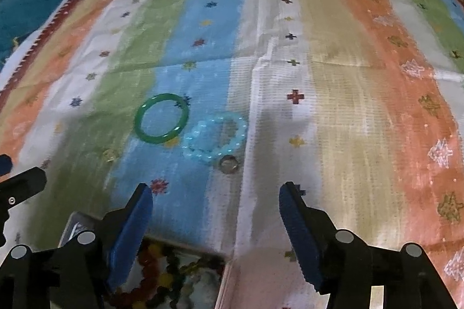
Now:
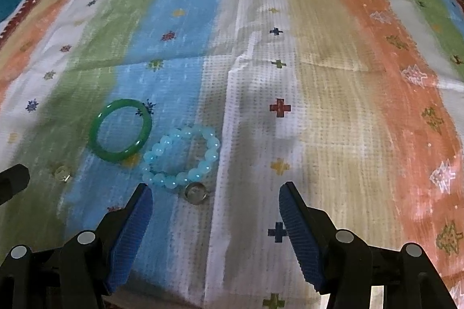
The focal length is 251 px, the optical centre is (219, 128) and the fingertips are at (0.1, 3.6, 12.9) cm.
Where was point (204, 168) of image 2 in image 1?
[234, 144]
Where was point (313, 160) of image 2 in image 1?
[323, 137]
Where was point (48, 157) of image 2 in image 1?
[95, 143]
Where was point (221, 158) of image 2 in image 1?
[248, 136]
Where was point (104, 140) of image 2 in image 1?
[147, 128]
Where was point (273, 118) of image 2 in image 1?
[289, 105]
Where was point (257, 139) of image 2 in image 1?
[277, 121]
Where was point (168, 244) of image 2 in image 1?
[204, 206]
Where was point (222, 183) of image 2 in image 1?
[249, 156]
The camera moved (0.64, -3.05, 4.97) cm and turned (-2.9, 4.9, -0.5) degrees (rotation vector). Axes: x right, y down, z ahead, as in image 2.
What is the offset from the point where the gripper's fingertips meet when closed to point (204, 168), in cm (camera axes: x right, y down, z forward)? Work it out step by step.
Same point in image 1: (234, 144)
Lens distortion: small
Corrected for the turn = (234, 144) rotated by (2.9, -4.9, 0.5) degrees = (212, 131)
Parallax in y = 131 - 168 = -37 px
Pixels from centre = 131 - 128 = 3 px
Depth = (focal length * move down - pixels from centre * move ahead) / parallax = (251 * (-3.05) - 3 * 4.97) / (-37) = (-765.55 - 14.91) / (-37) = -780.46 / (-37) = 21.1 cm
Right of the camera = (x - centre x) * depth / focal length = (204 - 219) * 21.1 / 251 = -1.3 cm
Down from the camera = (y - centre y) * depth / focal length = (168 - 128) * 21.1 / 251 = 3.4 cm
Offset = (right, down, depth) - fingertips = (-1.3, 3.4, 21.1) - (0.1, 3.6, 12.9) = (-1.4, -0.2, 8.2) cm
Would closing now pinch that exact spot? no
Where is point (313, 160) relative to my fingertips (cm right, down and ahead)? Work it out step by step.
Same point in image 1: (323, 137)
Lens distortion: small
Corrected for the turn = (323, 137) rotated by (2.9, -4.9, 0.5) degrees = (299, 125)
Parallax in y = 125 - 160 = -35 px
Pixels from centre = 125 - 128 = -3 px
Depth = (focal length * move down - pixels from centre * move ahead) / parallax = (251 * (-3.05) - (-3) * 4.97) / (-35) = (-765.55 - (-14.91)) / (-35) = -750.64 / (-35) = 21.4 cm
Right of the camera ≈ 8.5 cm
Down from the camera ≈ 2.9 cm
Offset = (right, down, depth) - fingertips = (8.5, 2.9, 21.4) - (0.1, 3.6, 12.9) = (8.4, -0.7, 8.5) cm
Would closing now pinch that exact spot? no
